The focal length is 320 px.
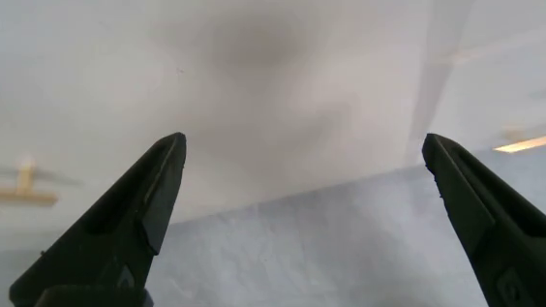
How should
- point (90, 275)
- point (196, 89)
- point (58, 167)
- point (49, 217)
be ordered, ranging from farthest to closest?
point (49, 217), point (58, 167), point (196, 89), point (90, 275)

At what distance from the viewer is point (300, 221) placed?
0.799 m

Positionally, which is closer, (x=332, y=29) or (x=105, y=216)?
(x=105, y=216)

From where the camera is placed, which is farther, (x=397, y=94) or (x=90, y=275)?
(x=397, y=94)

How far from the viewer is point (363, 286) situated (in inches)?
28.83

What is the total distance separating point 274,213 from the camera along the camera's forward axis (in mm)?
824

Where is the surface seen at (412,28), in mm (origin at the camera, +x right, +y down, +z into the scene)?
(88, -79, 194)

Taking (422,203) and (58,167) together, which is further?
(422,203)

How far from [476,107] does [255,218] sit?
602 millimetres

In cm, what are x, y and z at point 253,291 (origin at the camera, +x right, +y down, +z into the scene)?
(-5.0, 35.5, 81.7)

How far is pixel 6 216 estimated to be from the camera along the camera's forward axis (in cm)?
43.8

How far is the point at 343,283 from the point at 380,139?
1.577 feet

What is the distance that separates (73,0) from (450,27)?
0.211m

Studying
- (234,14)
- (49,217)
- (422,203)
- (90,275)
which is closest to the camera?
(90,275)

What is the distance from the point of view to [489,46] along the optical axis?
0.766ft

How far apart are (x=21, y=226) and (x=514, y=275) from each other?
2.060ft

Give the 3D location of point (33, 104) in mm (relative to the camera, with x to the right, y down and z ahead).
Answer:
(-151, -31, 202)

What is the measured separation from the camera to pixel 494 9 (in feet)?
0.622

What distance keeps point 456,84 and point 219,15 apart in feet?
0.774

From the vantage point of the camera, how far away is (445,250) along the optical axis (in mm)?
692

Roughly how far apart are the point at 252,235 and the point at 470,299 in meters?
0.518

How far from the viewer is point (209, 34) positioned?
0.548 feet

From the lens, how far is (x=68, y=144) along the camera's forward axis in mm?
265
